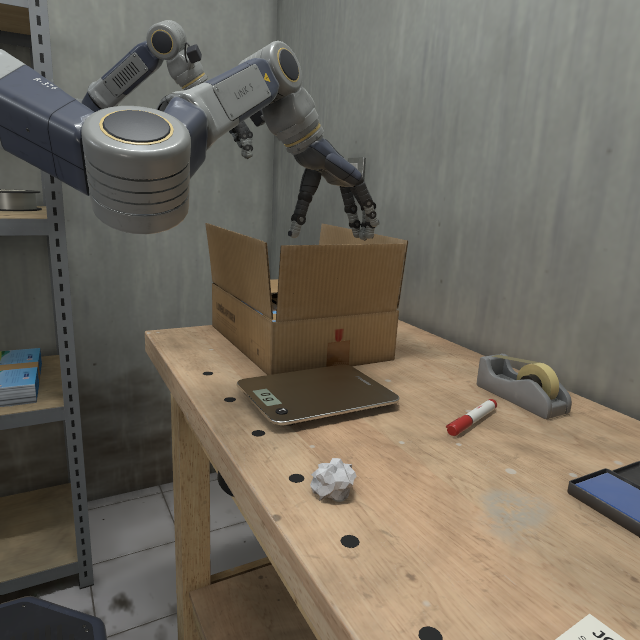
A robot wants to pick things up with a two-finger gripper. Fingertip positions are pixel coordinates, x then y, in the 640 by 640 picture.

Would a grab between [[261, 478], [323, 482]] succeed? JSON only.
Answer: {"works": false, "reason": "finger_hits_object"}

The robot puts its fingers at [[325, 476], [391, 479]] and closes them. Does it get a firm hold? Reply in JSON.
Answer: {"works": false, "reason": "finger_hits_object"}

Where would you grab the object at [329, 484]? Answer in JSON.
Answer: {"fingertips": [[301, 484], [364, 489]]}

